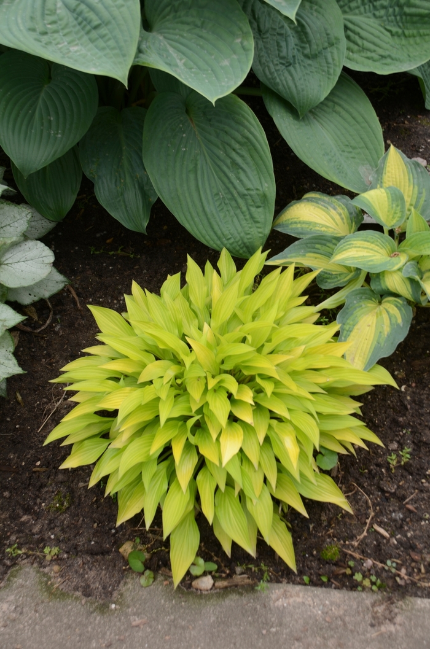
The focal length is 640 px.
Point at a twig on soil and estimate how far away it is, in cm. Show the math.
Pixel: (368, 519)
Endpoints: (355, 547), (362, 490)
Apparent size = √((362 − 355)² + (547 − 490)²) = 57 px
Real size ≈ 7.0 cm
Distance from the camera = focal length × real size ÷ apparent size = 640 × 7.0 ÷ 57 = 78.6 cm
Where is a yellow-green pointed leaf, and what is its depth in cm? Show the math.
Pixel: (319, 216)
Endpoints: (274, 219), (360, 215)
Apparent size = √((360 − 274)² + (219 − 215)²) = 86 px
Real size ≈ 11.8 cm
Distance from the camera = focal length × real size ÷ apparent size = 640 × 11.8 ÷ 86 = 87.8 cm
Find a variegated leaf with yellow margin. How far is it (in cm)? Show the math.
Pixel: (317, 260)
Endpoints: (285, 248), (358, 275)
Apparent size = √((358 − 285)² + (275 − 248)²) = 78 px
Real size ≈ 10.3 cm
Distance from the camera = focal length × real size ÷ apparent size = 640 × 10.3 ÷ 78 = 84.5 cm
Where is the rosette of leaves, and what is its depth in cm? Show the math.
Pixel: (216, 406)
Endpoints: (47, 442), (383, 369)
Apparent size = √((383 − 47)² + (442 − 369)²) = 344 px
Real size ≈ 39.2 cm
Distance from the camera = focal length × real size ÷ apparent size = 640 × 39.2 ÷ 344 = 72.9 cm
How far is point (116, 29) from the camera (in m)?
0.680
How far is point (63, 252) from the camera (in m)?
0.993
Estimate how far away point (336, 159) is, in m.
0.908
